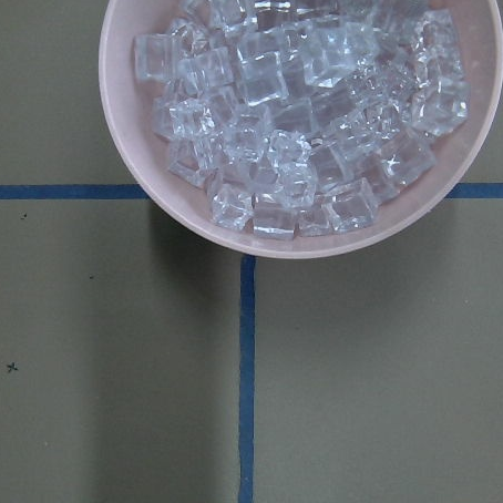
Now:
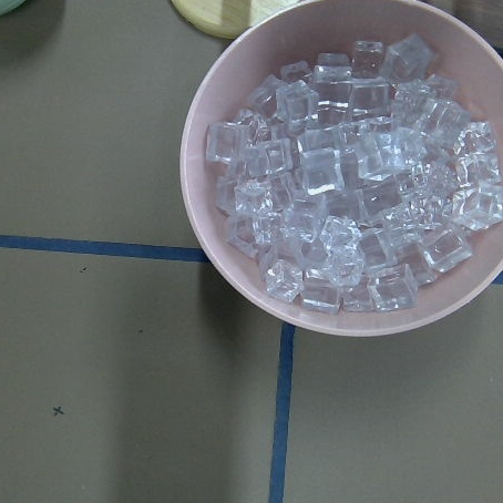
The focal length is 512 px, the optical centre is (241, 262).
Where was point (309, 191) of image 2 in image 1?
[250, 103]
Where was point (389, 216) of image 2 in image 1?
[342, 126]
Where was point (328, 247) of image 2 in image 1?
[276, 165]
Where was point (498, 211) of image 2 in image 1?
[461, 110]
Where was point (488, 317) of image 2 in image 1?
[460, 234]
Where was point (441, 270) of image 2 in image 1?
[403, 183]
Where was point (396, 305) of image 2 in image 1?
[355, 224]
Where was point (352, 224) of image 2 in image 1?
[302, 137]
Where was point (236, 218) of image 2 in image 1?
[177, 144]
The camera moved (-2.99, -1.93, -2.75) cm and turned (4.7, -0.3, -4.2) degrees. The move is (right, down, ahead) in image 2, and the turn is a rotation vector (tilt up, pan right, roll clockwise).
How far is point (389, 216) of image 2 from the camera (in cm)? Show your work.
Match in image 1: (342, 126)
Lens distortion: small
Corrected for the turn = (342, 126) rotated by (-4.7, 0.3, 4.2) degrees = (351, 178)
Disparity in x = 351 - 389 = -38 px
Pixels from centre = 351 - 241 = 110 px
Depth = (focal length × move right - pixels from centre × move ahead) / disparity = (512 × (-2.99) - 110 × (-2.75)) / (-38) = (-1530.88 - (-302.5)) / (-38) = -1228.38 / (-38) = 32.3 cm
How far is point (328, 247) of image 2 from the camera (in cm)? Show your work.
Match in image 1: (276, 165)
Lens distortion: small
Corrected for the turn = (276, 165) rotated by (-4.7, 0.3, 4.2) degrees = (284, 211)
Disparity in x = 284 - 328 = -44 px
Pixels from centre = 284 - 241 = 43 px
Depth = (focal length × move right - pixels from centre × move ahead) / disparity = (512 × (-2.99) - 43 × (-2.75)) / (-44) = (-1530.88 - (-118.25)) / (-44) = -1412.63 / (-44) = 32.1 cm
